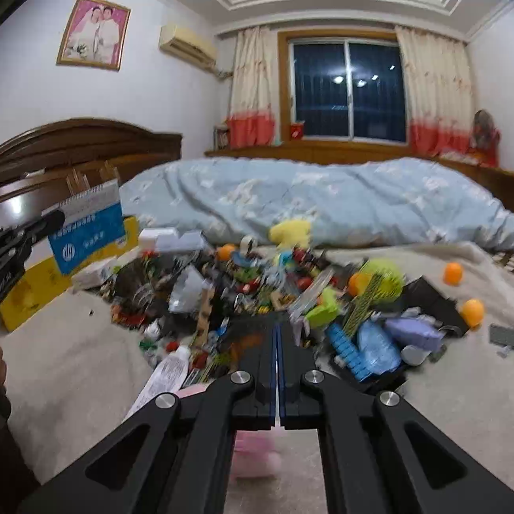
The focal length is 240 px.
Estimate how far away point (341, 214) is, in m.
0.577
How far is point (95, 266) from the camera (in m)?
0.424
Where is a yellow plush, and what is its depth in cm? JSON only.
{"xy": [291, 233], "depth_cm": 53.4}
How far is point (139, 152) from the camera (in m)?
1.494
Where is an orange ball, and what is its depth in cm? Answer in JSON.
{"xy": [454, 270], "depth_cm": 35.4}
